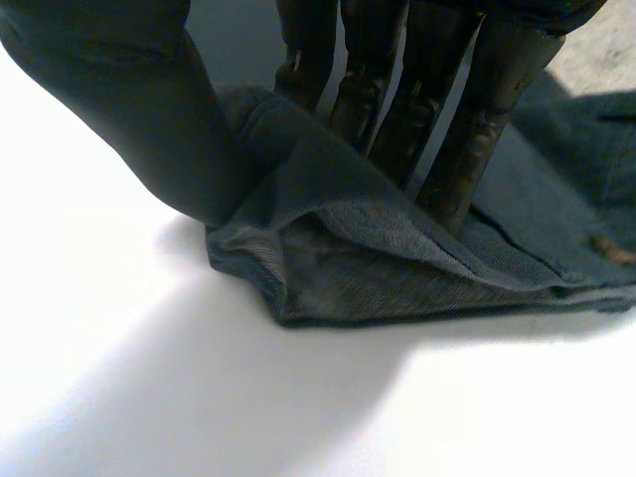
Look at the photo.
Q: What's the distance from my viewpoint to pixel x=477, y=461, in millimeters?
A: Roughly 253 millimeters.
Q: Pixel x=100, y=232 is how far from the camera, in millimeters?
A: It's 304 millimeters away.
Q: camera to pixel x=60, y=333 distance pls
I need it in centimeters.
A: About 25.9 centimeters.
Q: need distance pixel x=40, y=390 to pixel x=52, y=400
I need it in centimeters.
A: Roughly 1.0 centimeters.
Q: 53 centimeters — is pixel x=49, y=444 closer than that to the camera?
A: Yes.
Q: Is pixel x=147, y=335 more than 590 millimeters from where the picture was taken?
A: No.
